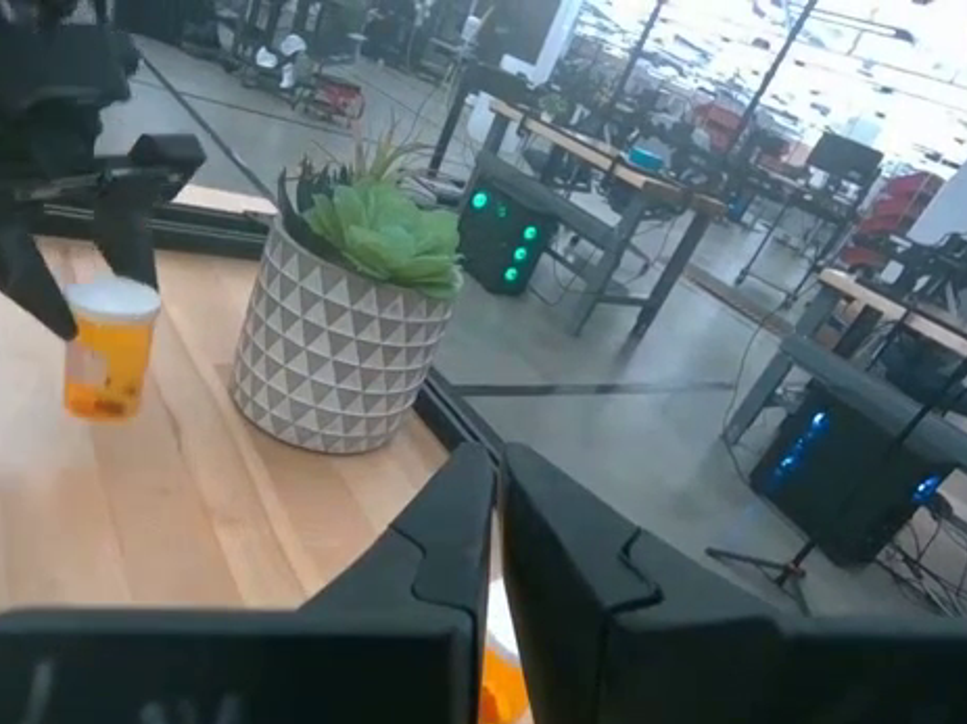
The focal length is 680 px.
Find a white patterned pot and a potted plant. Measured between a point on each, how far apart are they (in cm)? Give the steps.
White patterned pot: at (341, 332), depth ~ 40.7 cm
Potted plant: at (356, 288), depth ~ 39.7 cm
Difference across the image ~ 2.7 cm
Depth difference = 40.7 - 39.7 = 1.0 cm
Straight-line distance = sqrt(difference across the image**2 + depth difference**2) = sqrt(2.7**2 + 1.0**2) = 2.9 cm
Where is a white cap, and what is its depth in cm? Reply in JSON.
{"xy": [109, 301], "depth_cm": 33.8}
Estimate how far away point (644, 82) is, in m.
3.943
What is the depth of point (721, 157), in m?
3.817
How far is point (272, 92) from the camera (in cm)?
452.4
